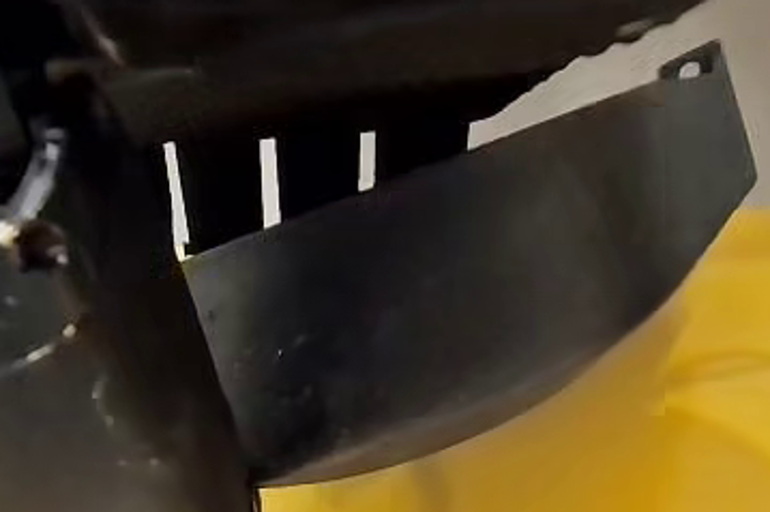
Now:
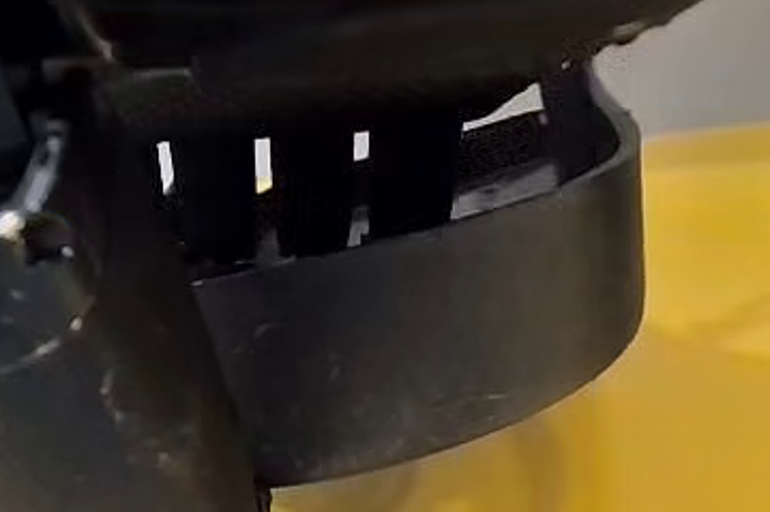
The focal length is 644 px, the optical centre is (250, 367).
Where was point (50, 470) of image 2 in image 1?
on the gripper
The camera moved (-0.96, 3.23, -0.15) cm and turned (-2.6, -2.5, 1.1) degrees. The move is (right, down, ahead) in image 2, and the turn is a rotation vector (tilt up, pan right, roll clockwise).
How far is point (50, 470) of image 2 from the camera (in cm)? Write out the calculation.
Same point in image 1: it moves with the camera, so can't triangulate
Depth: about 5.9 cm
